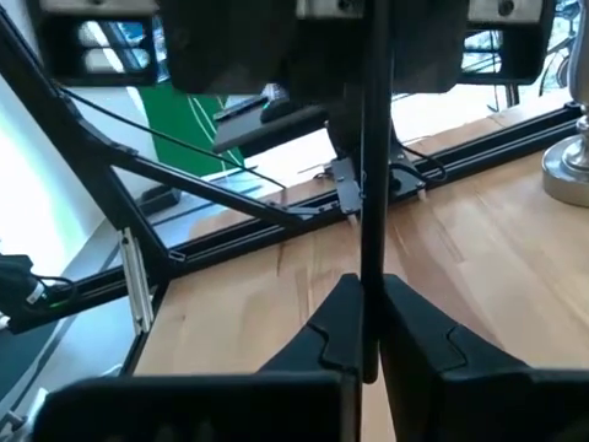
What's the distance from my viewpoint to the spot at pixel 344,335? approx. 7.0 centimeters
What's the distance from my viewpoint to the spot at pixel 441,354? approx. 6.2 centimeters
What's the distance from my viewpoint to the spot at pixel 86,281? approx. 72.3 centimeters
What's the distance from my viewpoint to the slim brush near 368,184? approx. 9.1 centimeters
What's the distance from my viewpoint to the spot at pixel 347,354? approx. 6.3 centimeters
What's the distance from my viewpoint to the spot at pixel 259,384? approx. 3.5 centimeters
